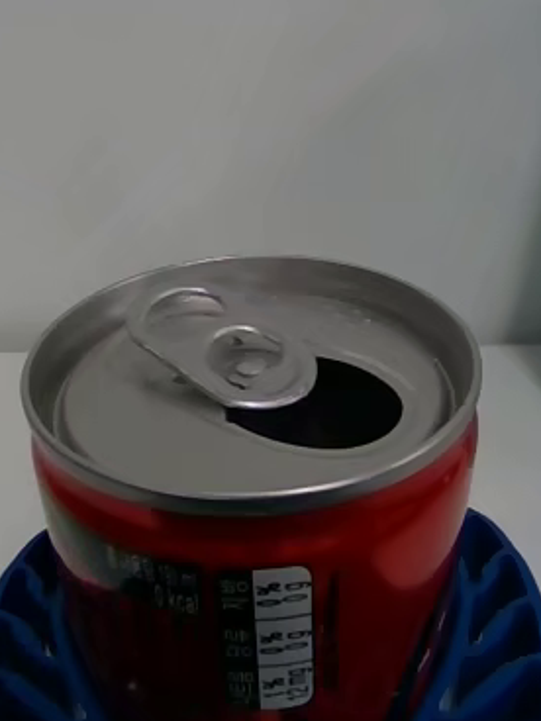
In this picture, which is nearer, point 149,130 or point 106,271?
point 149,130

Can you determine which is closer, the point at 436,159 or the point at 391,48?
the point at 391,48

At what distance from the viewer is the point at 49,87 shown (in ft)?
1.09

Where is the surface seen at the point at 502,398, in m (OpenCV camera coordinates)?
(0.122, 0.019, 0.408)

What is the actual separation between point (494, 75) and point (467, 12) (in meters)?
0.03

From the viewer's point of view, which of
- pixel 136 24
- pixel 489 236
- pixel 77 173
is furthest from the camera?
pixel 489 236

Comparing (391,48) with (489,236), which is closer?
(391,48)

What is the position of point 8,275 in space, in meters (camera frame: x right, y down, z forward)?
(-0.132, -0.043, 0.385)

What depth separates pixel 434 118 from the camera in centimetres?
36.0

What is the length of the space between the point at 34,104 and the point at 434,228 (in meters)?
0.21

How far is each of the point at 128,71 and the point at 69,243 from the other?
0.303ft

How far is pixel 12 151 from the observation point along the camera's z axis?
0.35m

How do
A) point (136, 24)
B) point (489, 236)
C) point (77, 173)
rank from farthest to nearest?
point (489, 236) > point (77, 173) > point (136, 24)

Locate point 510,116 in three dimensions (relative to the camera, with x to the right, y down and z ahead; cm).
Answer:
(11.7, -11.9, 36.4)

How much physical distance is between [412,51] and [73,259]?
7.59 inches

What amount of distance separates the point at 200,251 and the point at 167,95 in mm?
83

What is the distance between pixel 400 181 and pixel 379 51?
67mm

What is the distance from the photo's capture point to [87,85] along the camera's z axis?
334mm

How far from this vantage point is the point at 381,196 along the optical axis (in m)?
0.38

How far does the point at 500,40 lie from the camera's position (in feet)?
1.12

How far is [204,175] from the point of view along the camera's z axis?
0.36 m

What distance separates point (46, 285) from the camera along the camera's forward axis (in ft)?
1.28

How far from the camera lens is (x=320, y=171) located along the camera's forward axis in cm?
37.0
